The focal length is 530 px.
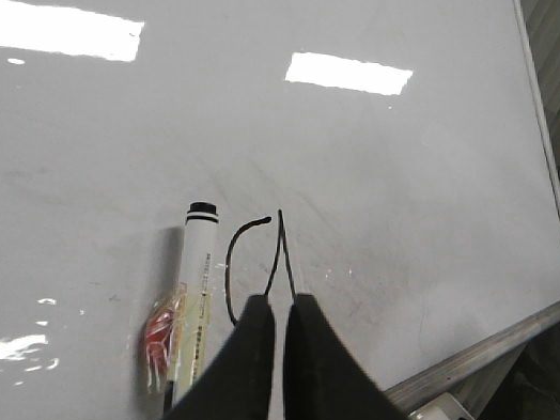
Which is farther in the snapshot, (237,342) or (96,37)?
(96,37)

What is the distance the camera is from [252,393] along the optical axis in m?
0.077

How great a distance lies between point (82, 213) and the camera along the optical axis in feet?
0.775

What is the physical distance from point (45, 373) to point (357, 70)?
0.963 feet

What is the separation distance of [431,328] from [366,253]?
9.4 centimetres

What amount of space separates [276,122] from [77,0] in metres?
0.132

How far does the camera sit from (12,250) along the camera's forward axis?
215 millimetres

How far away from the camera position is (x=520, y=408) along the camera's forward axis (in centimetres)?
87.0

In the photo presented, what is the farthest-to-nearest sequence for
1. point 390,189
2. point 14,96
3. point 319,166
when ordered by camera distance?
point 390,189
point 319,166
point 14,96

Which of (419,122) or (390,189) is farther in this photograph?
(419,122)

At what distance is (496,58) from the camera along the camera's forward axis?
58.1cm

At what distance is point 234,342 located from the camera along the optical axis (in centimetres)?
9.1

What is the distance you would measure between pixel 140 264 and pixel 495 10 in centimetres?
53.5

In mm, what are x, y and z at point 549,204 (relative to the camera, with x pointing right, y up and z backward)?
(321, 7, -630)

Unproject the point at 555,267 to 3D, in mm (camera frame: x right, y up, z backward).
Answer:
(316, -66, -612)

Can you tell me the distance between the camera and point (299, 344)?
94 mm

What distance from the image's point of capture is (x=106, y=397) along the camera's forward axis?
0.233 metres

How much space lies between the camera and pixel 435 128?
46.8 cm

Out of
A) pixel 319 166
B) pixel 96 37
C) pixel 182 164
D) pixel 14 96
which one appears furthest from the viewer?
pixel 319 166

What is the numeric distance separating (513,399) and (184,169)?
0.815 metres

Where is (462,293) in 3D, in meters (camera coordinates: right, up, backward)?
(0.156, -0.071, -0.458)

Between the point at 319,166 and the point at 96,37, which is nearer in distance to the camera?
the point at 96,37

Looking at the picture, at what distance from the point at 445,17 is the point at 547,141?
0.246 meters
